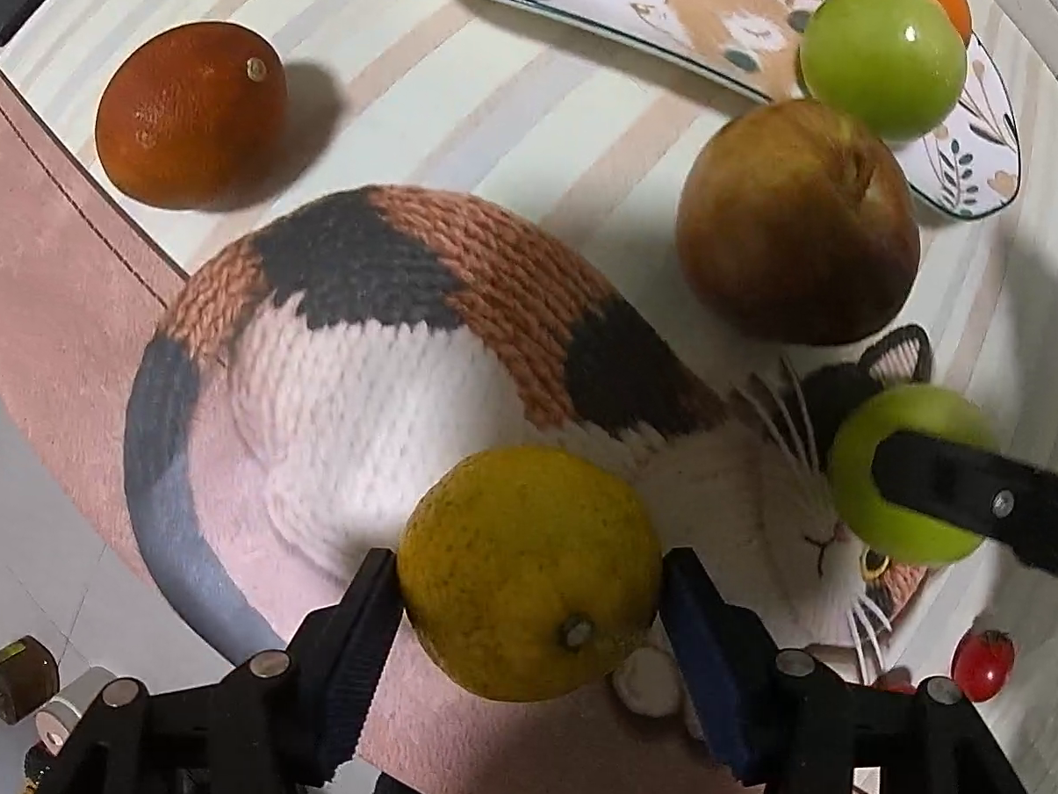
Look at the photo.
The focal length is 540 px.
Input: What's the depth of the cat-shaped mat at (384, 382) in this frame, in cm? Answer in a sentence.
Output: The cat-shaped mat at (384, 382) sits 14.1 cm from the camera.
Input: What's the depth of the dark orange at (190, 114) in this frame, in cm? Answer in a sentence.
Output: The dark orange at (190, 114) sits 9.3 cm from the camera.
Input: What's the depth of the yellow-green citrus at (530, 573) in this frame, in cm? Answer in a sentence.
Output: The yellow-green citrus at (530, 573) sits 9.1 cm from the camera.
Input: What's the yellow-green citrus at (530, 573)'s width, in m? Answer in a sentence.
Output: The real width of the yellow-green citrus at (530, 573) is roughly 0.052 m.
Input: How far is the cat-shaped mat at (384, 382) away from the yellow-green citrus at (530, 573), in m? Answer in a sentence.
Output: The 3D distance between the cat-shaped mat at (384, 382) and the yellow-green citrus at (530, 573) comes to 0.074 m.
